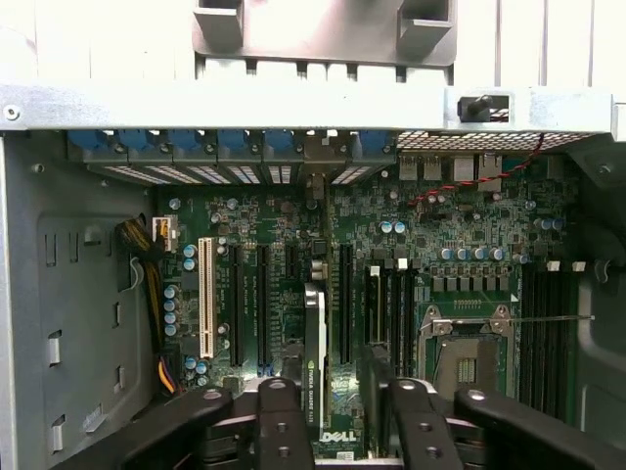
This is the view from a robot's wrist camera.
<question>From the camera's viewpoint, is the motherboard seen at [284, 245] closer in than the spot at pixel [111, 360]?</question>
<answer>no</answer>
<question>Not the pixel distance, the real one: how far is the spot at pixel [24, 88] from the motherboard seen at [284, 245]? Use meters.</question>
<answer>Somewhere around 0.184 m.</answer>
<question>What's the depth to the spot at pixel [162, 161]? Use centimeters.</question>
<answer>About 17.5 cm from the camera.</answer>
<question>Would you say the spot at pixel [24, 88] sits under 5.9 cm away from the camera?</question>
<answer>no</answer>
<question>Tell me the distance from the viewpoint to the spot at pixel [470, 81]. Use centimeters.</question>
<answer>That's 31.2 cm.</answer>
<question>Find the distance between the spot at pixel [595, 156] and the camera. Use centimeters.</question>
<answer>23.2 cm.</answer>
